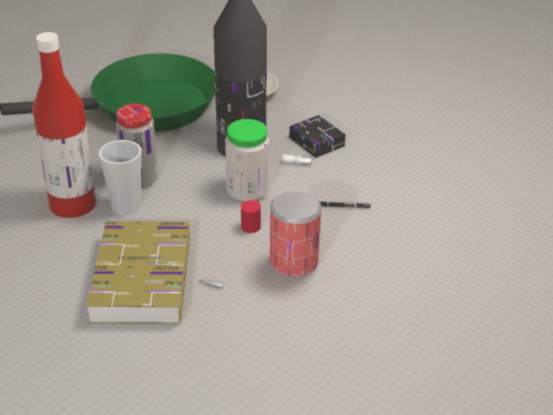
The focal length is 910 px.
**Question:** From the camera, how far is the cylinder at x=251, y=216?
**Answer:** about 1.41 metres

**Question:** How far is the battery at x=296, y=160 from where the picture was taken?
**Answer:** about 1.57 metres

**Question:** Which is the closer of the two, the spot at pixel x=409, y=404 or the bottle at x=62, y=137?
**Answer:** the spot at pixel x=409, y=404

**Question:** Which is more close to camera, the book at x=140, y=273 or the spot at pixel x=338, y=131?
**Answer:** the book at x=140, y=273

**Question:** Estimate depth: the spot at pixel x=67, y=124.
**Answer:** about 1.35 metres

**Question:** how far away is the spot at pixel x=73, y=274 from the battery at x=296, y=160
**Answer:** about 0.44 metres

**Question:** The spot at pixel x=467, y=85 farther than the spot at pixel x=73, y=274 by?
**Answer:** about 0.46 metres

**Question:** How far from the camera would you say the spot at pixel x=111, y=179 is?
**Answer:** about 1.41 metres

